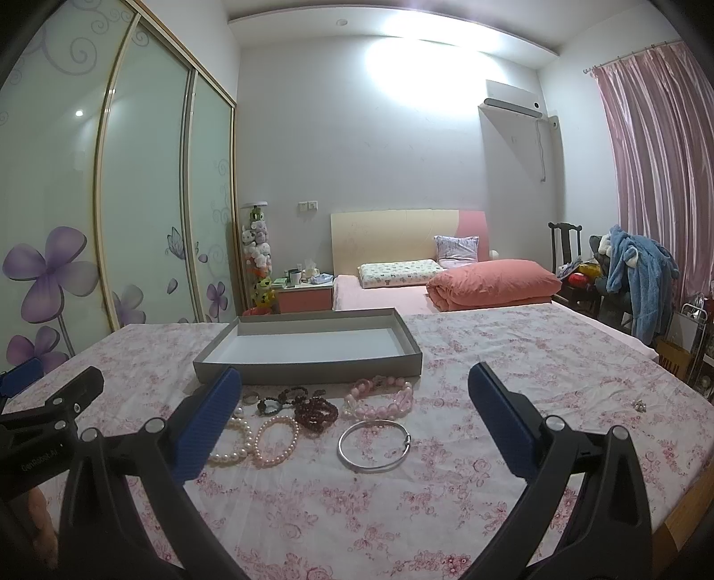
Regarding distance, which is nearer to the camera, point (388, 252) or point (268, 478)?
point (268, 478)

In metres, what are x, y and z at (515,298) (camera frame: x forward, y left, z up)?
(1.243, -0.823, -0.040)

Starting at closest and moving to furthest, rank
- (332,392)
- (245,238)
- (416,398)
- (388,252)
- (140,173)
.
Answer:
(416,398), (332,392), (140,173), (245,238), (388,252)

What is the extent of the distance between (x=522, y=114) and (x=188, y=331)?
347.4cm

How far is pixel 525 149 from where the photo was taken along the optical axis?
90.52 inches

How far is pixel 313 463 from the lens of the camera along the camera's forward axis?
214 mm

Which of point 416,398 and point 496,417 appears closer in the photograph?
point 496,417

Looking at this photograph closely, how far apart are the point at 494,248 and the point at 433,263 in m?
0.81

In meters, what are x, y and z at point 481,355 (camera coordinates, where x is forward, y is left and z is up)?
(0.389, -0.197, -0.101)

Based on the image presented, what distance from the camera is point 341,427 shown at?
0.869ft

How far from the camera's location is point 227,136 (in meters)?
2.00

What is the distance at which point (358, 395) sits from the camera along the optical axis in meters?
0.32

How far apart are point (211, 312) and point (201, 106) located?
1.56 metres

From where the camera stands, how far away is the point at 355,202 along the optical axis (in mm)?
2354

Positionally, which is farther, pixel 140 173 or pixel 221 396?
pixel 140 173

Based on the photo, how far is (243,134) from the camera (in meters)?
2.13

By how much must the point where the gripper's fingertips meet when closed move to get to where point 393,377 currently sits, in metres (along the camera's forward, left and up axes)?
(0.219, -0.049, -0.078)

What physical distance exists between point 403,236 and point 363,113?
1.24m

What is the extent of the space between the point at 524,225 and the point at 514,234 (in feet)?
0.61

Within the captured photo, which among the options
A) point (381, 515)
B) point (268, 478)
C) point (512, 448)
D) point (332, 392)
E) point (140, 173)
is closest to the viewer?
point (512, 448)

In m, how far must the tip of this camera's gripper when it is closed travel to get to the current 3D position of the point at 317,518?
0.14

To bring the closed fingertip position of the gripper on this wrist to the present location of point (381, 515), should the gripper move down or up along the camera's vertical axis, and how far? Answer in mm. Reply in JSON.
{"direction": "down", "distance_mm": 133}

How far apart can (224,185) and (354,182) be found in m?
1.15

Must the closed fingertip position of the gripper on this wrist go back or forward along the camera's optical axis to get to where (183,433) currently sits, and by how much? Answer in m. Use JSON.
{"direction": "back", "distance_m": 0.069}

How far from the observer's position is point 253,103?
81.42 inches

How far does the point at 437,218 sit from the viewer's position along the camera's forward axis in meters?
2.35

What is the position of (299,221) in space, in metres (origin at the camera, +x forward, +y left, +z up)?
(2.362, 0.505, 0.615)
